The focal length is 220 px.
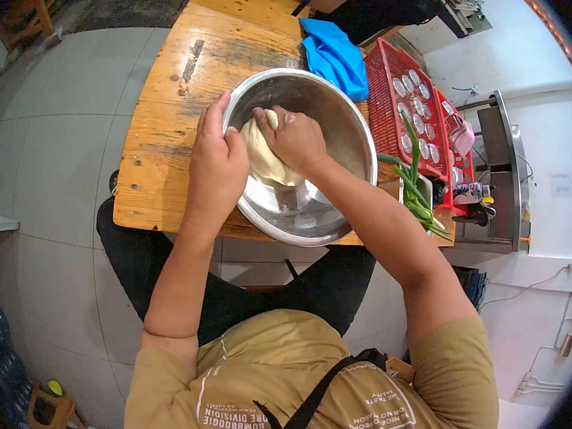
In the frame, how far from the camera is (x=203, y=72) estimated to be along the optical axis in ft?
1.06

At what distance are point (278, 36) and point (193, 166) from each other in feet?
1.41

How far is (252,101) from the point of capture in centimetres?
32.5

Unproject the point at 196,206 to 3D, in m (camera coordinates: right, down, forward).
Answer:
(-0.088, -0.008, 0.205)

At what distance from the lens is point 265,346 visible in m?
0.30

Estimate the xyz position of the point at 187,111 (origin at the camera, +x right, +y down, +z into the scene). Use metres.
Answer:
(-0.165, -0.175, 0.316)

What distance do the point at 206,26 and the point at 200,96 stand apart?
8.04 inches

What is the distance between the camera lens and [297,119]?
31.5 cm

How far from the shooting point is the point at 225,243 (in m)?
0.92

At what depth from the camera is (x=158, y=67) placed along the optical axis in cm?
28.4

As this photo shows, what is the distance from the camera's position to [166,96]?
0.972ft

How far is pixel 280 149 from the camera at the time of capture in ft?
1.08

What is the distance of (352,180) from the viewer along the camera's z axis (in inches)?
12.02

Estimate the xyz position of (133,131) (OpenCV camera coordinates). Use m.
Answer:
(-0.244, -0.135, 0.273)

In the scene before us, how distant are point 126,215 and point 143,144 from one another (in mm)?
115

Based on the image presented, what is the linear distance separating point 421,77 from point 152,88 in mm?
763
